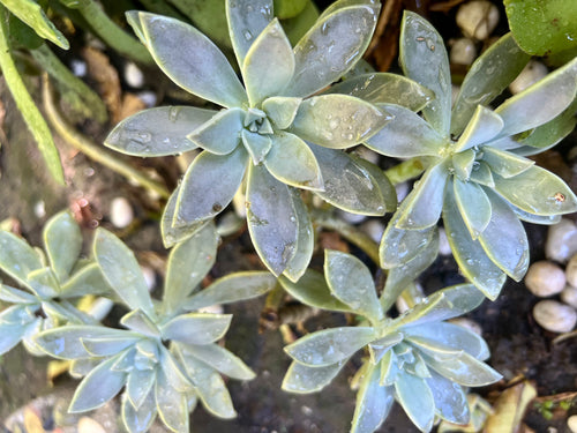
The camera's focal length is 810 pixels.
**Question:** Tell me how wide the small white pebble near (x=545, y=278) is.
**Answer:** 1.4cm

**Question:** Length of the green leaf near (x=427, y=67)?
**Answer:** 3.7cm

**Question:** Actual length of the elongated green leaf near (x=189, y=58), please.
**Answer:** 3.9cm

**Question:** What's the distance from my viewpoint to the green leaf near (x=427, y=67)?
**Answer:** 23.6cm

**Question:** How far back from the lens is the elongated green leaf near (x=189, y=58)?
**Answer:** 21.6cm

